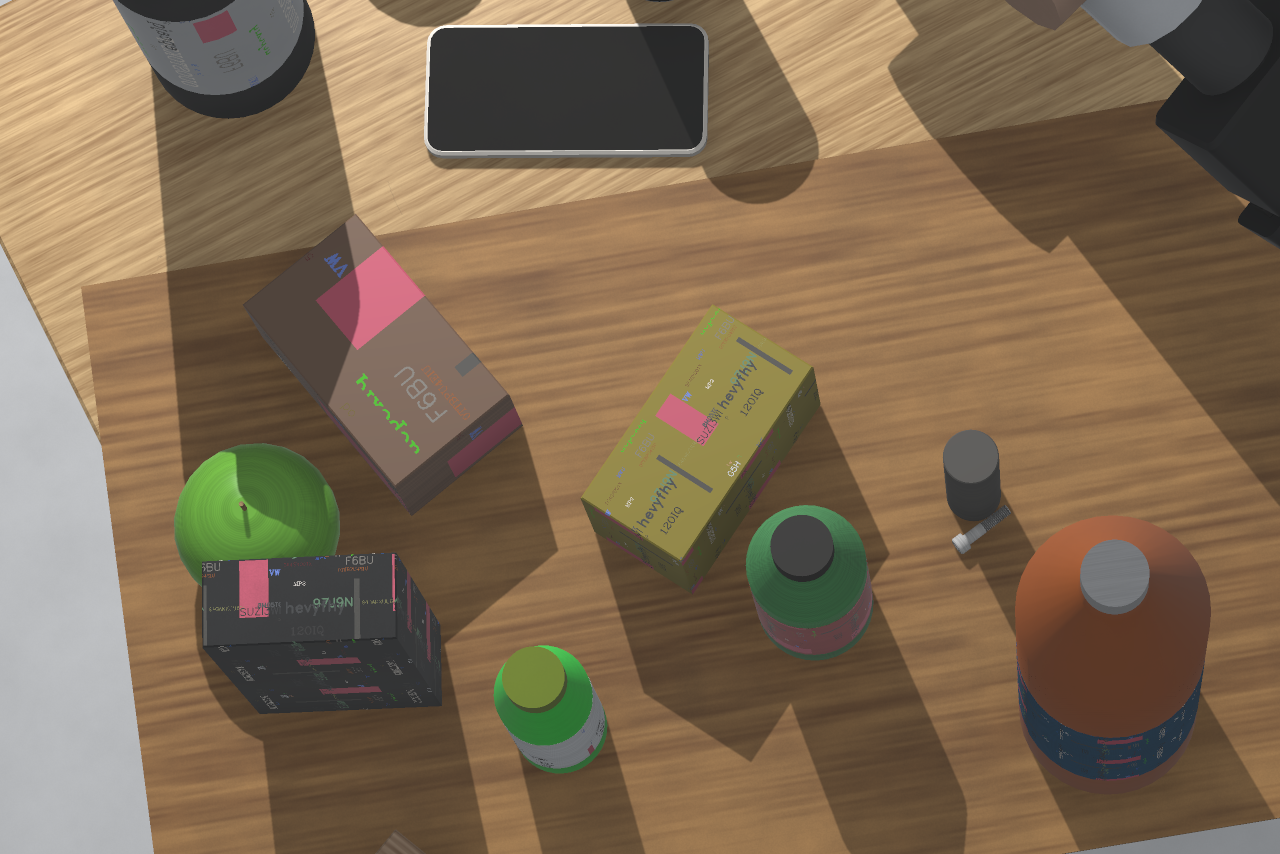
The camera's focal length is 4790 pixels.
The camera is separated from the bottle at [550, 709] by 2.3 m.
The camera sees the bolt at [979, 530] at a depth of 2.4 m.
The box at [322, 633] sits 2.3 m from the camera.
Relative to the camera, the point at [835, 506] sits at a depth of 2.4 m.
The depth at the point at [1238, 455] is 2.4 m.
